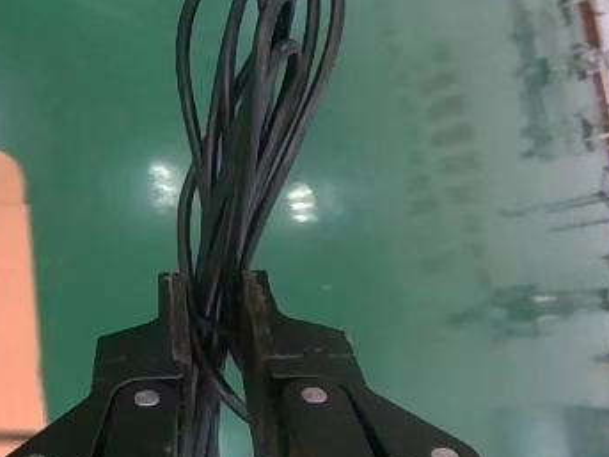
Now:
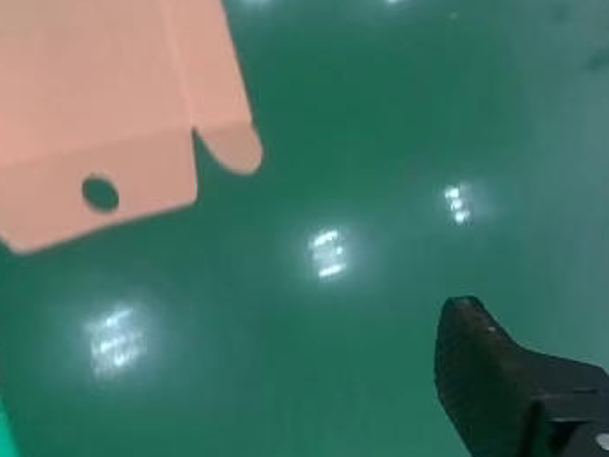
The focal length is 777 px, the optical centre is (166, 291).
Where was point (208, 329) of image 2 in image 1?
out of view
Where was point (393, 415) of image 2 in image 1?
out of view
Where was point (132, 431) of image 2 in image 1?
out of view
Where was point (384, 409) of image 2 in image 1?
out of view
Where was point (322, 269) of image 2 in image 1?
out of view
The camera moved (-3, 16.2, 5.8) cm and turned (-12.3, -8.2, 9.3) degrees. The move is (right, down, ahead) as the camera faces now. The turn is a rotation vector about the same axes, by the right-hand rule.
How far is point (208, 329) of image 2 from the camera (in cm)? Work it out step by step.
Same point in image 1: out of view, so can't triangulate
Depth by eye ~ 51.1 cm
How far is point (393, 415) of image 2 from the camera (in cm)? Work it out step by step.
Same point in image 1: out of view, so can't triangulate
Depth by eye ~ 64.4 cm
